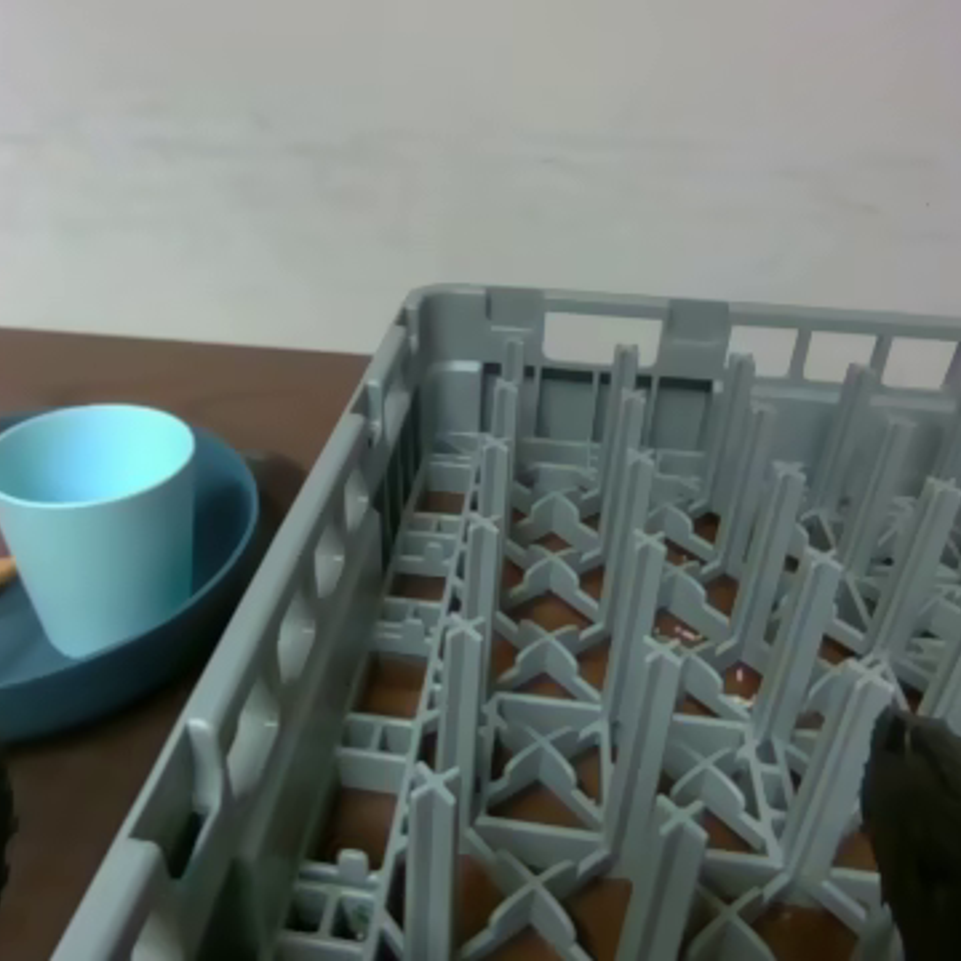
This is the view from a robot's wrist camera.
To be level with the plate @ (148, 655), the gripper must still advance 176 mm.
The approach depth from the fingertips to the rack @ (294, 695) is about 127 mm.
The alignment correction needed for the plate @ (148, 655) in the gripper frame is 96 mm to the left and 111 mm down.
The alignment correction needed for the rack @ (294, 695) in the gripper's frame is 36 mm to the left and 88 mm down.
